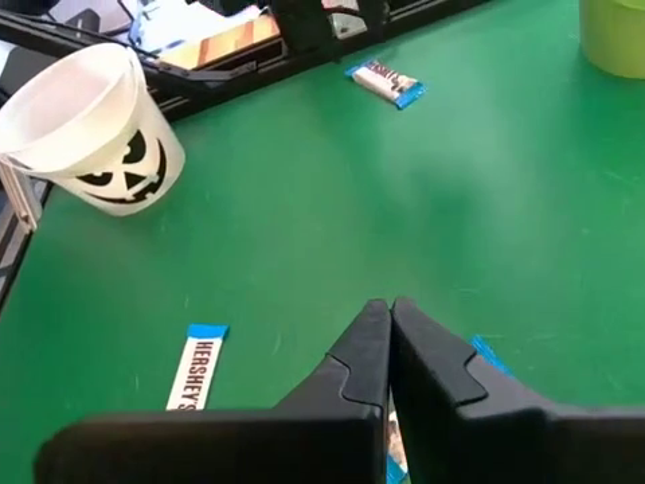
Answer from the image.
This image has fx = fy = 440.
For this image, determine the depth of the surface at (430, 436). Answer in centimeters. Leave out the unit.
6.8

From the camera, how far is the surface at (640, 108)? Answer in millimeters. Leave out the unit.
311

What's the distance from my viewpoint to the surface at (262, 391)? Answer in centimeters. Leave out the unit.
29.8

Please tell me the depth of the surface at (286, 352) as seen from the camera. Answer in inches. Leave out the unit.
12.1

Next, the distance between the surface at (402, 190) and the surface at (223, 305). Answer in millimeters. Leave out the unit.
170

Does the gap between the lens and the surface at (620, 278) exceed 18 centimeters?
yes

